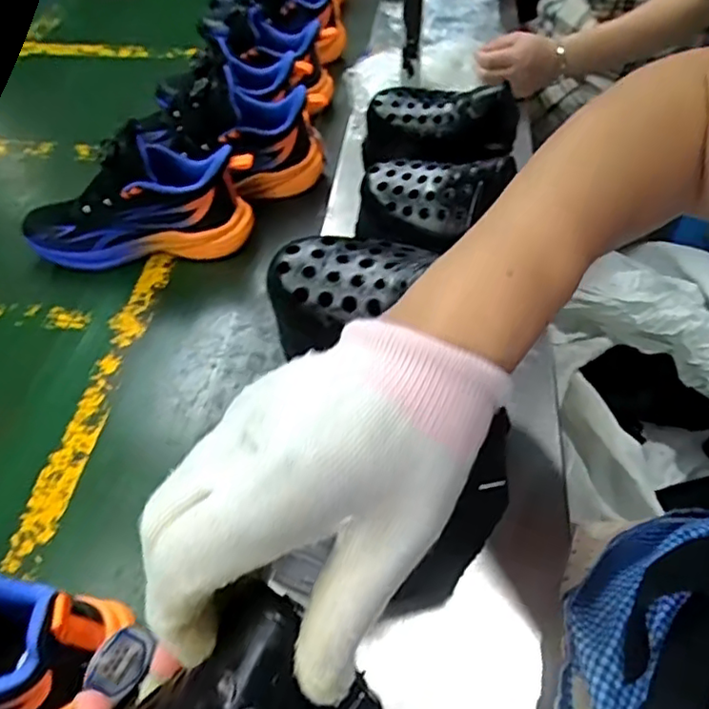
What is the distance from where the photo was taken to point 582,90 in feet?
3.433

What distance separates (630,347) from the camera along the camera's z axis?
0.978 m

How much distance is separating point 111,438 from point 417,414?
1.431 ft

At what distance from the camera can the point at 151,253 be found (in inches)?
28.21

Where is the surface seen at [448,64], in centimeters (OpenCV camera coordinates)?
(13.5, -41.7, 89.2)

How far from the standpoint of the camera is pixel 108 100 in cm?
112.9

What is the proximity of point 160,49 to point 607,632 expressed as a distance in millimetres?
1171

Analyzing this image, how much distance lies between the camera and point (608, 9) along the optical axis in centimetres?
106.8

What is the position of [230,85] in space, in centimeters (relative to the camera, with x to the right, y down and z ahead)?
(-14.3, -31.0, 71.5)

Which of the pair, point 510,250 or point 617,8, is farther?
point 617,8

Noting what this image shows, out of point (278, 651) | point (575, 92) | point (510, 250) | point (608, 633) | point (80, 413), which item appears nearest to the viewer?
point (278, 651)

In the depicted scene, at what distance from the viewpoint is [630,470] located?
2.495 ft

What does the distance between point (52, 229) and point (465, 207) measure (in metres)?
0.458

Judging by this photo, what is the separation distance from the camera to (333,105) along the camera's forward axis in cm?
95.1

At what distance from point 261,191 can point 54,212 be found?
0.246m

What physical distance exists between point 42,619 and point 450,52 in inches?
33.65

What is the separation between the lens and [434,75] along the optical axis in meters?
0.922

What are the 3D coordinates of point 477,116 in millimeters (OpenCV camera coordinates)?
(111, -214, 560)

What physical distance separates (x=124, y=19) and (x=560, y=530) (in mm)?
1221

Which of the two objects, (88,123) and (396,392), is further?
(88,123)

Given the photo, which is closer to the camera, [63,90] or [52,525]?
[52,525]

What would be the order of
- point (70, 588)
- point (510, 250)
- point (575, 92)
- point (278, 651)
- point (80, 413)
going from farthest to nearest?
point (575, 92) → point (80, 413) → point (70, 588) → point (510, 250) → point (278, 651)

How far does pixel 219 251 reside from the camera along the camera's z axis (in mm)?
699
